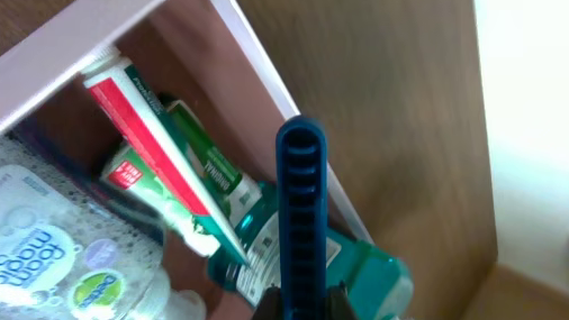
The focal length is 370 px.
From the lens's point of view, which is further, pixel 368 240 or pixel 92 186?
pixel 368 240

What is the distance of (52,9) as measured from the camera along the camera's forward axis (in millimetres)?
170

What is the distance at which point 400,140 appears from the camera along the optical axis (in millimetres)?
386

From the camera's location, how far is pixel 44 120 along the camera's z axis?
0.584 ft

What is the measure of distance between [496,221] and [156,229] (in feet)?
2.369

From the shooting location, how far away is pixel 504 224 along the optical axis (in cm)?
69.3

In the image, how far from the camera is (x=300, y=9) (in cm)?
25.4

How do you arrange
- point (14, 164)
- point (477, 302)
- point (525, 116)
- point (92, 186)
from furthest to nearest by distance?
point (477, 302)
point (525, 116)
point (92, 186)
point (14, 164)

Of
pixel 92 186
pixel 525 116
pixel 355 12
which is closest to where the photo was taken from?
pixel 92 186

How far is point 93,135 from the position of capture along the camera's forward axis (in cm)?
19.3

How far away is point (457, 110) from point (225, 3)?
403mm

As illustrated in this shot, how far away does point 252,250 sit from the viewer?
231mm

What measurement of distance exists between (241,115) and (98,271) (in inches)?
4.02

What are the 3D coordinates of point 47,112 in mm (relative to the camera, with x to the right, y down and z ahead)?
(-110, -22, 178)

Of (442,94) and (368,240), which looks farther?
(442,94)

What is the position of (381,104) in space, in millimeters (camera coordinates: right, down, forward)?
(93, -52, 345)

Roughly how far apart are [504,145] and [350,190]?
12.85 inches

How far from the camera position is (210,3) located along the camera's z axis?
0.125 metres

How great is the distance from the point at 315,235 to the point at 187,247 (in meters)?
0.192

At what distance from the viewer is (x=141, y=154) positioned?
171 mm

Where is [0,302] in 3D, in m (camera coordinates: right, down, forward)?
(-0.112, 0.057, 0.148)

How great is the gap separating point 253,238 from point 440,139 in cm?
30.8

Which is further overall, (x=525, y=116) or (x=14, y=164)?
(x=525, y=116)
